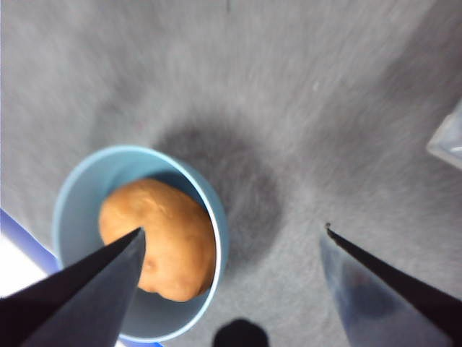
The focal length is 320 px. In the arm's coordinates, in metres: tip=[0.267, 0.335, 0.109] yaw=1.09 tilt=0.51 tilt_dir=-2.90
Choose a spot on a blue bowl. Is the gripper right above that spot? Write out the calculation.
Blue bowl: at (80, 210)
Where the gripper would land: (282, 211)
Offset right in the picture ≈ -0.135 m
Offset up in the picture ≈ -0.003 m
Picture right, in the arm's axes = (cos(yaw), sin(yaw)) = (cos(1.09), sin(1.09)) = (0.462, 0.887)
Picture up, in the arm's axes = (-sin(yaw), cos(yaw)) = (-0.887, 0.462)
Move = offset right × picture right + offset up × picture up = -0.135 × (0.462, 0.887) + (-0.003) × (-0.887, 0.462) = (-0.060, -0.121) m
Goal = tip + move = (0.267, 0.335) + (-0.060, -0.121) = (0.207, 0.214) m
Length of the move = √((-0.060)² + (-0.121)²) = 0.135 m
Lined up (within 0.02 m)? 0.135 ≥ 0.02, so no
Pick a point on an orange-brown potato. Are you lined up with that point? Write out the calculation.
Orange-brown potato: at (160, 239)
Where the gripper would land: (282, 211)
Offset right in the picture ≈ -0.063 m
Offset up in the picture ≈ -0.015 m
Picture right, in the arm's axes = (cos(yaw), sin(yaw)) = (cos(1.09), sin(1.09)) = (0.462, 0.887)
Picture up, in the arm's axes = (-sin(yaw), cos(yaw)) = (-0.887, 0.462)
Move = offset right × picture right + offset up × picture up = -0.063 × (0.462, 0.887) + (-0.015) × (-0.887, 0.462) = (-0.016, -0.063) m
Goal = tip + move = (0.267, 0.335) + (-0.016, -0.063) = (0.251, 0.272) m
Length of the move = √((-0.016)² + (-0.063)²) = 0.065 m
Lined up (within 0.02 m)? 0.065 ≥ 0.02, so no
